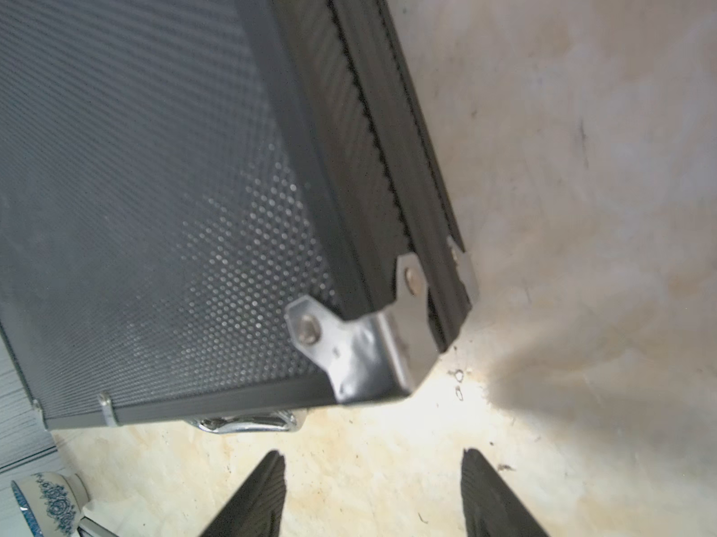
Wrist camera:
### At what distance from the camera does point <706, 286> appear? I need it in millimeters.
In this image, the depth of point <706, 286> is roughly 67 mm.

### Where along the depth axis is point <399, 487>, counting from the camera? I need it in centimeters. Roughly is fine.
The depth of point <399, 487> is 14 cm.

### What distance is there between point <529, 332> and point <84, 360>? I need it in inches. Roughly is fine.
From point <529, 332> to point <84, 360> it is 7 in.

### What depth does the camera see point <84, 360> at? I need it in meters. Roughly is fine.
Point <84, 360> appears at a camera distance of 0.14 m.

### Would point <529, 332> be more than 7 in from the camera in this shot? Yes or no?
no

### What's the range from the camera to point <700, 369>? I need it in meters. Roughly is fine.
The camera is separated from point <700, 369> by 0.07 m.

